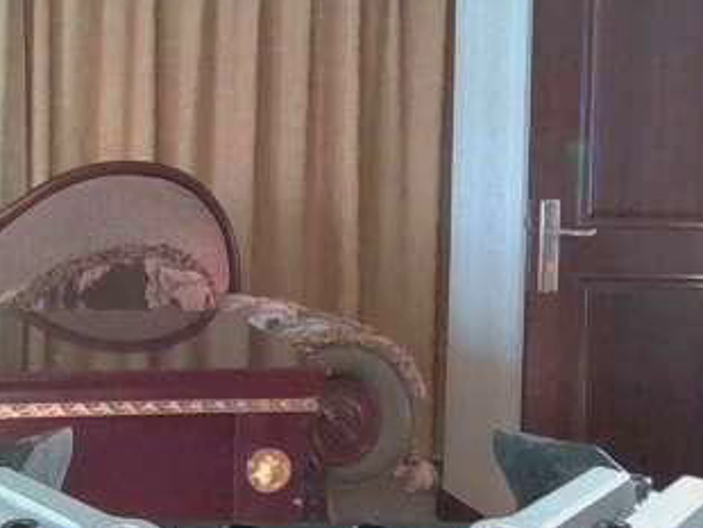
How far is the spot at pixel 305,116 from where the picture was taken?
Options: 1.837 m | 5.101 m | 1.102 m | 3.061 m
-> 3.061 m
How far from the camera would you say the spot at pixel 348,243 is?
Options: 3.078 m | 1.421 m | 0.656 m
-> 3.078 m
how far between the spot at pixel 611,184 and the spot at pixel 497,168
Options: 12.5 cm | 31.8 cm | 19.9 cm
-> 31.8 cm
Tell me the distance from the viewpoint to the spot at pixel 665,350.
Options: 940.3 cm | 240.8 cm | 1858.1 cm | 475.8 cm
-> 240.8 cm
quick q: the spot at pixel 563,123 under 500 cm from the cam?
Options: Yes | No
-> Yes
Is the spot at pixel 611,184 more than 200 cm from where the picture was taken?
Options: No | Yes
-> Yes
